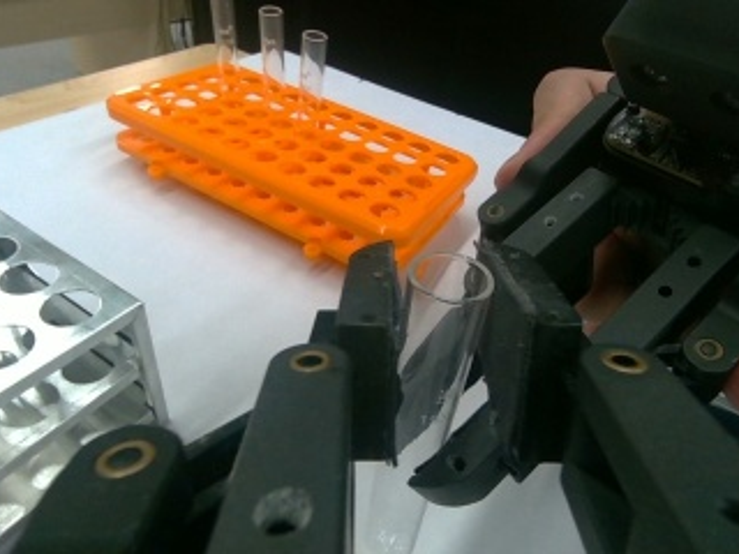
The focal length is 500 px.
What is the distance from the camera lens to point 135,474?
56 mm

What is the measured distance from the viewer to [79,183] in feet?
1.171

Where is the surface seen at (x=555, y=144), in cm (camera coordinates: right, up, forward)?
(5.1, 3.7, 13.6)

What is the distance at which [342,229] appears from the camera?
31.6cm

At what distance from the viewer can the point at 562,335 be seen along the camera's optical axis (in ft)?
0.243

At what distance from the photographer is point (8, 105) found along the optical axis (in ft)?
1.533

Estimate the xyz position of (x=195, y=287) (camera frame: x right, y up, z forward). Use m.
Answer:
(-0.101, -0.006, 0.296)

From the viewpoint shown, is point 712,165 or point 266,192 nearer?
point 712,165

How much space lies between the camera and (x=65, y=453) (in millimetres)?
187

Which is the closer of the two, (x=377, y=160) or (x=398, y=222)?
(x=398, y=222)

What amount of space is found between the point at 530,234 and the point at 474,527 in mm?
142

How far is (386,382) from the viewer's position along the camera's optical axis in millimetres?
79

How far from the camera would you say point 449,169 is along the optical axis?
339 millimetres

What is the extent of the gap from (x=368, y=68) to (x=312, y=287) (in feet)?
3.548

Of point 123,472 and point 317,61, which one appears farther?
point 317,61

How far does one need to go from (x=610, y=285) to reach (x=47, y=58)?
219.5 centimetres

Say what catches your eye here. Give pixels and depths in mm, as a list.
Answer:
- orange plastic rack (289, 148): 343 mm

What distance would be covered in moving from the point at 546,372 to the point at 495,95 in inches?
43.73
